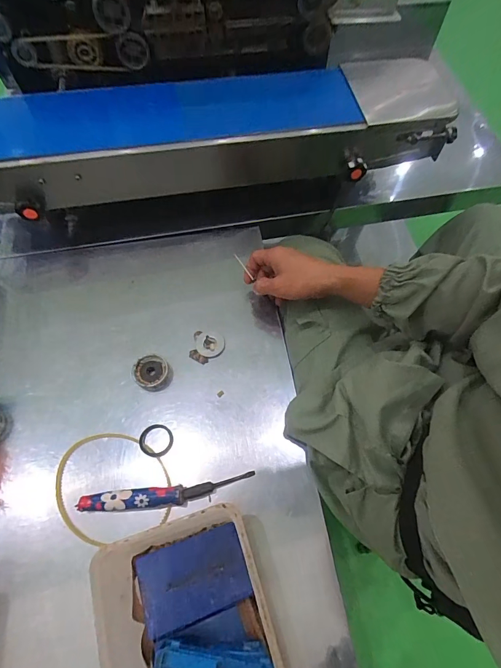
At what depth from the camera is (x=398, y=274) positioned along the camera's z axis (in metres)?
0.433

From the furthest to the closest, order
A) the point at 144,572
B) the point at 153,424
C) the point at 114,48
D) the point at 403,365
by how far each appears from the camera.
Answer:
the point at 114,48 → the point at 153,424 → the point at 403,365 → the point at 144,572

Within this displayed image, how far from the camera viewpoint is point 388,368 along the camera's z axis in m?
0.407

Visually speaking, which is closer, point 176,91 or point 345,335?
point 345,335

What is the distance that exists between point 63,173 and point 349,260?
2.616 ft

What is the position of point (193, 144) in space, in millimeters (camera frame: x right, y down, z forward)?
(-79, -267, 524)

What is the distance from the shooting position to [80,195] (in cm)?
55.8

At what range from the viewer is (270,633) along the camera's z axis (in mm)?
308

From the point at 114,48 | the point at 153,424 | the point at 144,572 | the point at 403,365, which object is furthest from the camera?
the point at 114,48

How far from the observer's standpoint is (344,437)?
0.420 meters

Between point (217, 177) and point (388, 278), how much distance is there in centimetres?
31.1

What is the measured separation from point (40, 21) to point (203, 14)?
23.9cm

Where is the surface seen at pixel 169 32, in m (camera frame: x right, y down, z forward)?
(-0.122, -0.460, 0.574)

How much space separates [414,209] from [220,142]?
1.328 feet

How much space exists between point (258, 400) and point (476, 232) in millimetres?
462

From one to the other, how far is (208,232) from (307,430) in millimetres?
377

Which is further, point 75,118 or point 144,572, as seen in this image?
point 75,118

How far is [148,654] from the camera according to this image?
14.27 inches

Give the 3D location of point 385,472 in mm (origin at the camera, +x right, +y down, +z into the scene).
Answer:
(154, 157, 398)

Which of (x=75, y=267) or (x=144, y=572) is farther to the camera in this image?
(x=75, y=267)

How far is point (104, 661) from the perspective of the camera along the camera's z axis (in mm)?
308

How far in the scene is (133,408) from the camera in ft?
1.626

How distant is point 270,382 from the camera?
511 mm
